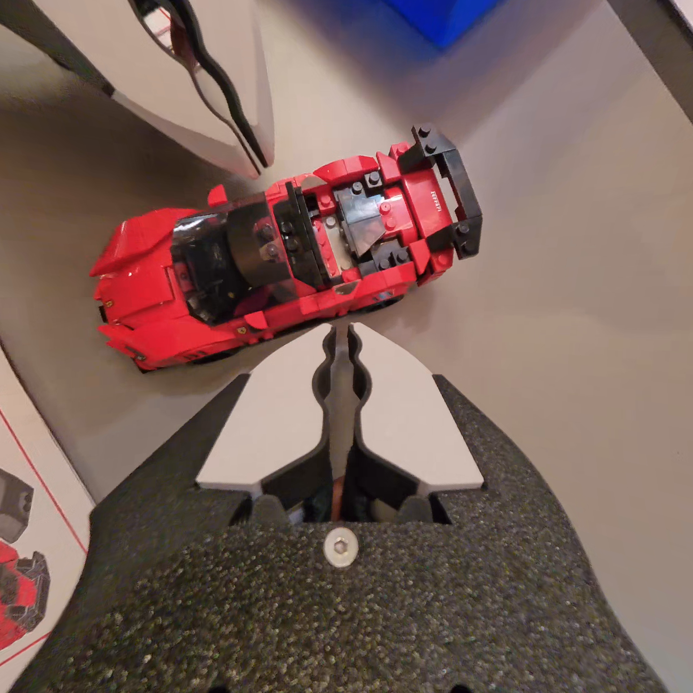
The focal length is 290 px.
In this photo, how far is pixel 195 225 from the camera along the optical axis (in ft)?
0.408

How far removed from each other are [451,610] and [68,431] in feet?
0.610

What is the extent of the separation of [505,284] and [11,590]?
293 millimetres

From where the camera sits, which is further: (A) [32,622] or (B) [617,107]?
(B) [617,107]

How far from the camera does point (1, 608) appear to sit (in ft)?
0.443

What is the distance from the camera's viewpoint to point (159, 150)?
162mm

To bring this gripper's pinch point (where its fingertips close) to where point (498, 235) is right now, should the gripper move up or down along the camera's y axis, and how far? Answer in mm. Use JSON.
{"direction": "up", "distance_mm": 57}

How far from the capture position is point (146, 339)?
12.6 centimetres

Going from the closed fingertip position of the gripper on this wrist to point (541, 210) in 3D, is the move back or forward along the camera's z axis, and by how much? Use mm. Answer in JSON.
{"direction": "forward", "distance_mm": 31}

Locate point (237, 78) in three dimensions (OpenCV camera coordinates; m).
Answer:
(-0.042, -0.104, 0.112)

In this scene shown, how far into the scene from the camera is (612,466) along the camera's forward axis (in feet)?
0.538

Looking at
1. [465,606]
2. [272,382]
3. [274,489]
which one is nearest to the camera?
[465,606]

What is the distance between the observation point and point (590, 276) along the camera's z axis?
174 mm

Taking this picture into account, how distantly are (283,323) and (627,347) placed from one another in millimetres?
198

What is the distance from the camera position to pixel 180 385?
0.152 metres

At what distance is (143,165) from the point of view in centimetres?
16.1

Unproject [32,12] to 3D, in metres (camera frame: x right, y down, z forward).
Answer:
(-0.090, -0.096, 0.083)

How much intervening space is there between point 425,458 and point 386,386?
1.03 inches

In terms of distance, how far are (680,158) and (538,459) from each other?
0.696 ft

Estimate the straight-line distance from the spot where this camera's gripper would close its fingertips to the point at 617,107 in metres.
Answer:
0.229

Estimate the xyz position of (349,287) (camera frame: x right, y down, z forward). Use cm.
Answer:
(0.1, -2.7, 13.2)

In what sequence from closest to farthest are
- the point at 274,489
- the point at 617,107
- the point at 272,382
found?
the point at 274,489 → the point at 272,382 → the point at 617,107

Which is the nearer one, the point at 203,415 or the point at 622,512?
the point at 203,415

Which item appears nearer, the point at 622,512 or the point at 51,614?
the point at 51,614

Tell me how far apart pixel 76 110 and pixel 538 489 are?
0.268 m

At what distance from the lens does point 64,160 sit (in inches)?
6.20

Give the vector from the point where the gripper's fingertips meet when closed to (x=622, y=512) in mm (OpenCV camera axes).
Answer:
(155, 101, 17)
